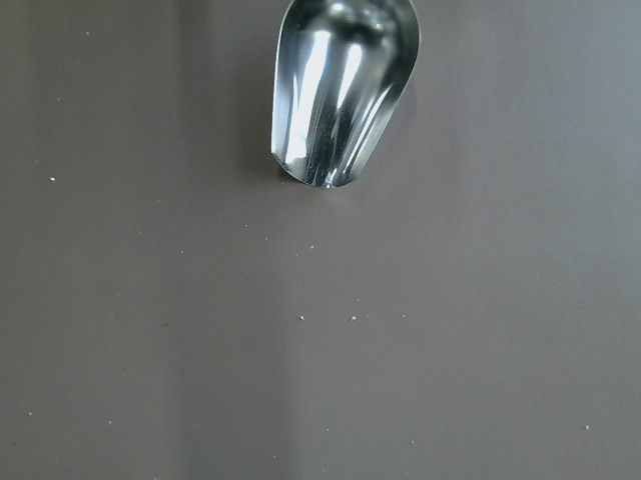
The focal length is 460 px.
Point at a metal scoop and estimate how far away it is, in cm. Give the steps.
Position in the image: (346, 57)
Opposite edges: (274, 86), (399, 96)
Size in the image = sqrt((399 - 274)^2 + (96 - 86)^2) = 125 px
True size: about 8.8 cm
Depth = focal length * true size / size in the image = 460 * 8.8 / 125 = 32.4 cm
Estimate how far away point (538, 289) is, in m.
0.348
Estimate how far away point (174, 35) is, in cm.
36.5
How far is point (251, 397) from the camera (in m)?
0.358
